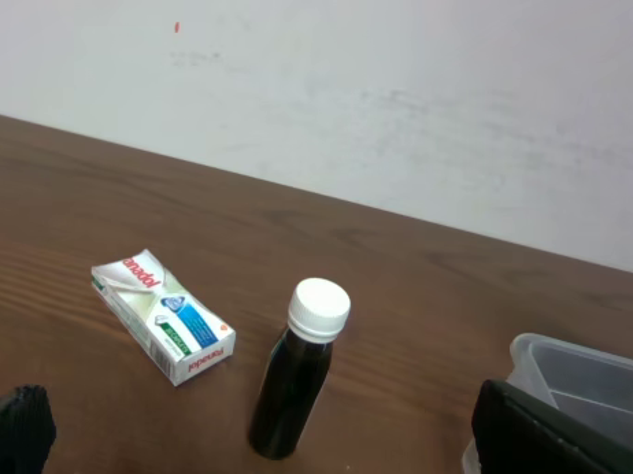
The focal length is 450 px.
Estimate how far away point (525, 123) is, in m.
0.526
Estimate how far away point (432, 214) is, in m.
0.600
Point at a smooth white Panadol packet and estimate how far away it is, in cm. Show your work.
Location: (184, 336)
Opposite edges: (133, 335), (185, 289)
Size in pixels = √((185 − 133)² + (335 − 289)²) = 69 px
True size ≈ 4.9 cm
Distance from the camera = focal length × true size ÷ size in pixels = 450 × 4.9 ÷ 69 = 32.0 cm
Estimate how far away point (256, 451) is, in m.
0.269
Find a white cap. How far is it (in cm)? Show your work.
Location: (321, 300)
Opposite edges: (309, 339), (328, 281)
Size in pixels = √((328 − 309)² + (339 − 281)²) = 61 px
True size ≈ 3.2 cm
Distance from the camera = focal length × true size ÷ size in pixels = 450 × 3.2 ÷ 61 = 23.6 cm
